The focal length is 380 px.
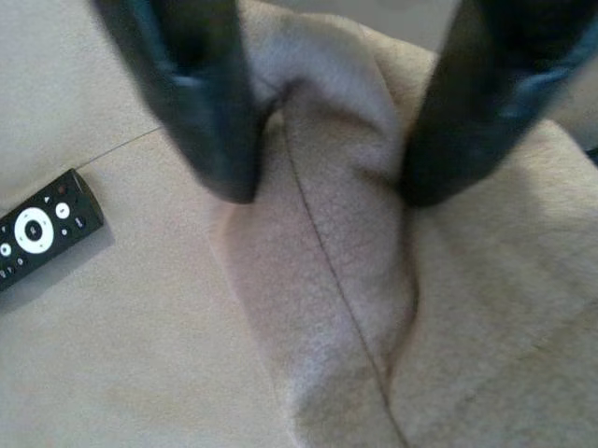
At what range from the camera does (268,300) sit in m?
0.09

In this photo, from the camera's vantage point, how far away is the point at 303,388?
0.08 meters

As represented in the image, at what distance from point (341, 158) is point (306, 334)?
1.56 inches

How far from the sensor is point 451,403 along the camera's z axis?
0.235 feet

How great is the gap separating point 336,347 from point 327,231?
25 mm

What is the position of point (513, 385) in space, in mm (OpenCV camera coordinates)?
(40, 31, 70)

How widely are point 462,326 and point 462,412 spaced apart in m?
0.02

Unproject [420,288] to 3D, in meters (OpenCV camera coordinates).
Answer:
(0.028, 0.015, 0.084)

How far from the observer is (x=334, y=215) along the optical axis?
8.1 centimetres

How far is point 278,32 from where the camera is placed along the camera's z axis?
0.08 meters

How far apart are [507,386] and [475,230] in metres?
0.03

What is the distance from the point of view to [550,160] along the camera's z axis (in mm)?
87

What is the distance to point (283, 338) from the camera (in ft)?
0.28

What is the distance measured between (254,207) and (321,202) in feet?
0.06

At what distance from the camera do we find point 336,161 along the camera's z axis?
8.2 centimetres

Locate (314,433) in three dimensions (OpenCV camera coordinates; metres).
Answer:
(0.004, 0.045, 0.079)

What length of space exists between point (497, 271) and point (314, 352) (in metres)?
0.04

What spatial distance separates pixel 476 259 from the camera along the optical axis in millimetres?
84
